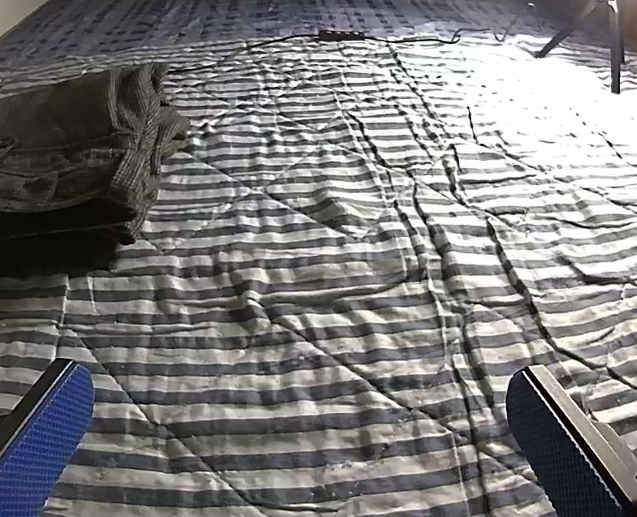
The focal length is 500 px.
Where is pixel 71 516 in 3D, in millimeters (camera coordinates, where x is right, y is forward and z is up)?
(-144, 244, -158)

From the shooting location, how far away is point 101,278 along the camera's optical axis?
1.228 ft

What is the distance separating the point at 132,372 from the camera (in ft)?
1.05

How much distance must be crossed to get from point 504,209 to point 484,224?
0.088 ft

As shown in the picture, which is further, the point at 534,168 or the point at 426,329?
the point at 534,168

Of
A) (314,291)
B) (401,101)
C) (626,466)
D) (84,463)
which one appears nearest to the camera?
(626,466)

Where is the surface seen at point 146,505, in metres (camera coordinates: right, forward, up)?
(-0.098, 0.256, -0.147)

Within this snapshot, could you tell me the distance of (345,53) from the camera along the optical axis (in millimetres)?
693

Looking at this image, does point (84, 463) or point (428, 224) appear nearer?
point (84, 463)

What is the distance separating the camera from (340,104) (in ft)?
1.87

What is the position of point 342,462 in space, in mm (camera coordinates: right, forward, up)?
(15, 280, -121)

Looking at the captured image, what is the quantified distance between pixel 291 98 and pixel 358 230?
248 mm

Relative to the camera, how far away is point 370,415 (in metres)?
0.30

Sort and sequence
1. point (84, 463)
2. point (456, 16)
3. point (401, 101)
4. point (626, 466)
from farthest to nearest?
point (456, 16), point (401, 101), point (84, 463), point (626, 466)

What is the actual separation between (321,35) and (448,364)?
1.956ft

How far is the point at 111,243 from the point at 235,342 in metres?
0.14

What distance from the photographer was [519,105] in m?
0.57

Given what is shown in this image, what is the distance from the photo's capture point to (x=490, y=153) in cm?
48.8

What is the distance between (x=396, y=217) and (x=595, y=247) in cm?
17.6

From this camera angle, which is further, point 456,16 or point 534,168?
point 456,16

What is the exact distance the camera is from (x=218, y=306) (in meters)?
0.36

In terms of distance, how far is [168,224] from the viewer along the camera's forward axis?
421 millimetres

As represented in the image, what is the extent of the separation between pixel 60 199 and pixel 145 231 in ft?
0.28
